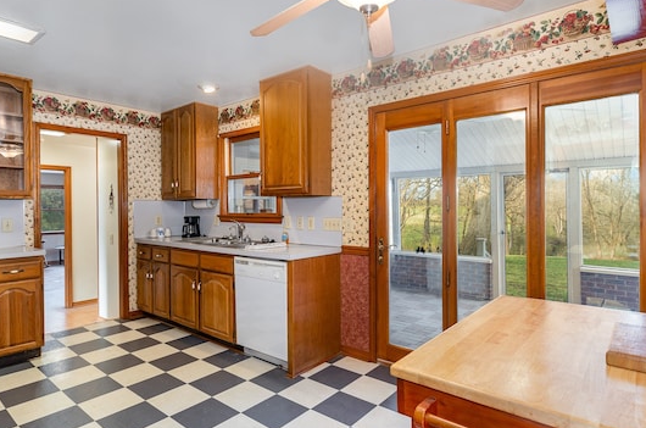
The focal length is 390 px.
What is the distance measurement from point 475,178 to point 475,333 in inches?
63.4

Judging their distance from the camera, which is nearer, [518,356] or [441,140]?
[518,356]

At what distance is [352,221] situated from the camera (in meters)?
3.19

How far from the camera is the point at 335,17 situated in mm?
2264

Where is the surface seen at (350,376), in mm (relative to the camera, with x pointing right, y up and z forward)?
(200, -1182, 2842)

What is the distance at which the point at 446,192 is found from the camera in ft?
8.98

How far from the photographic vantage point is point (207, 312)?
3442 millimetres

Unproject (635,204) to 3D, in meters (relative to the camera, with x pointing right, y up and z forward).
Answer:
(1.68, 0.05, 2.10)

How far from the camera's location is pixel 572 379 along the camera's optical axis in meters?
0.92

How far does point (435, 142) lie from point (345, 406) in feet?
6.18

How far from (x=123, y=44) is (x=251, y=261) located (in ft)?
5.80

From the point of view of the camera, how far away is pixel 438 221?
2812 mm

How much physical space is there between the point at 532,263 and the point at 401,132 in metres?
1.29

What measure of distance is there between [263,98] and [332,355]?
2240 millimetres

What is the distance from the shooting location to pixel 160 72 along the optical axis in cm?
316

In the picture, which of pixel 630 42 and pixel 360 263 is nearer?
pixel 630 42

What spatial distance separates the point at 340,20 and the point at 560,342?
1992 mm

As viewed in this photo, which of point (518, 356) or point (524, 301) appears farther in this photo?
point (524, 301)

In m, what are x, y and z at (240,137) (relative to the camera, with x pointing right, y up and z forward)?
(-0.88, 0.82, 4.12)

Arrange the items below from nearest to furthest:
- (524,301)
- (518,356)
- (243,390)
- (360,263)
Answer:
1. (518,356)
2. (524,301)
3. (243,390)
4. (360,263)

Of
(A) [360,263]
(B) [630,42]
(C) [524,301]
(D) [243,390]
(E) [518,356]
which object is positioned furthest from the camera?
(A) [360,263]

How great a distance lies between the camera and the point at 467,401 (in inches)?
35.6

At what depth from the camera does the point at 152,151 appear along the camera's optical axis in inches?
176
